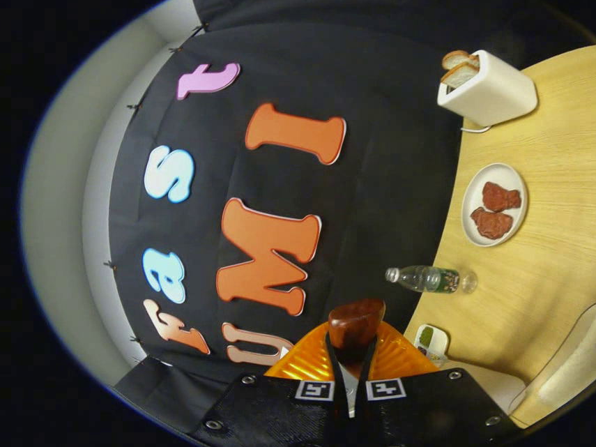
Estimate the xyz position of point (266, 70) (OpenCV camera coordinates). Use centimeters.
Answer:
(-13.8, -55.1, 55.5)

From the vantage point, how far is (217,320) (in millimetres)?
700

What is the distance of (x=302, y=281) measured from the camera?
63.9cm

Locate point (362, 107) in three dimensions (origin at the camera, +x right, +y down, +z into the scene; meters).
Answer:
(0.168, -0.382, 0.544)

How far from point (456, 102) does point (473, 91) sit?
0.07 metres

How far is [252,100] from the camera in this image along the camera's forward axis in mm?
577

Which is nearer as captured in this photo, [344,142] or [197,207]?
[344,142]

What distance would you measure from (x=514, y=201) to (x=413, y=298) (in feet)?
1.59

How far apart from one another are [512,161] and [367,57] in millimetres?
572

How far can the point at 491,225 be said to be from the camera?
0.33 meters

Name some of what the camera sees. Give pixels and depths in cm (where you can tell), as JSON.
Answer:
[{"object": "toaster", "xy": [489, 89], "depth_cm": 20.9}, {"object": "wooden spoon", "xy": [356, 323], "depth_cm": 9.3}, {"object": "plate", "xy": [474, 197], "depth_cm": 40.6}, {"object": "wooden table", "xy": [569, 270]}, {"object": "small bottle", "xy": [429, 279], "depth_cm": 36.4}]

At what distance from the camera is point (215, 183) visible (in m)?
0.62

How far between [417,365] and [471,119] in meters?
0.56

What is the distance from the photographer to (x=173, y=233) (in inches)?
26.38

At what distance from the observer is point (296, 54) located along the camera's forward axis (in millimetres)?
531

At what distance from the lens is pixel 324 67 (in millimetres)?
532

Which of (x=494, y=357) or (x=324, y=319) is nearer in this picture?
(x=494, y=357)
